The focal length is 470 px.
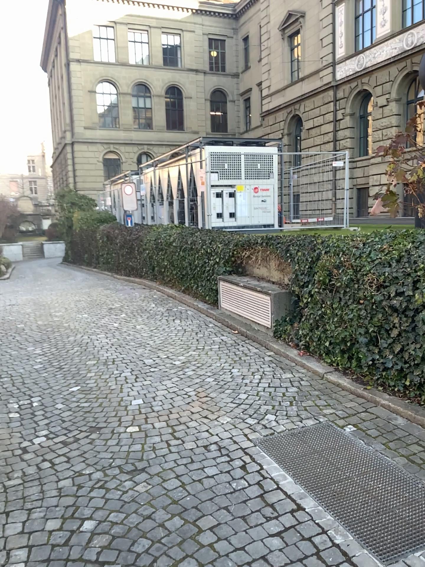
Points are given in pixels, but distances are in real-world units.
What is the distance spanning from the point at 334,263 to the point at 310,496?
242cm

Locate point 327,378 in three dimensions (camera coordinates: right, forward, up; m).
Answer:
(1.08, 4.40, -0.95)

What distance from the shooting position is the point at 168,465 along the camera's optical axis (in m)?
3.05

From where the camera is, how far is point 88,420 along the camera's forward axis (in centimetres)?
377

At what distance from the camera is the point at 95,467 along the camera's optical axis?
10.1ft

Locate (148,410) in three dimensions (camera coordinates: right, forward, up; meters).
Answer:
(-0.53, 3.93, -1.10)

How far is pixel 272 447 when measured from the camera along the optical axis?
10.5 feet

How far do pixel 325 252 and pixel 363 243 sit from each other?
493 mm

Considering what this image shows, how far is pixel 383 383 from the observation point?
12.9ft

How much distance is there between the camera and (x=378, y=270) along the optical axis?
4.04 m

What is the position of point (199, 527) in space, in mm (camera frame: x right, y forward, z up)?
(-64, 2451, -1298)

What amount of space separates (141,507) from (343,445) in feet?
4.59

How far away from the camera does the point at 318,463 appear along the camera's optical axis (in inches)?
118

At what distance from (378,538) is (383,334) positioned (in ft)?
6.41

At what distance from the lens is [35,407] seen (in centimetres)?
404

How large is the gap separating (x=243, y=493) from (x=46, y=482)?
1217 millimetres

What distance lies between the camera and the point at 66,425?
12.1ft
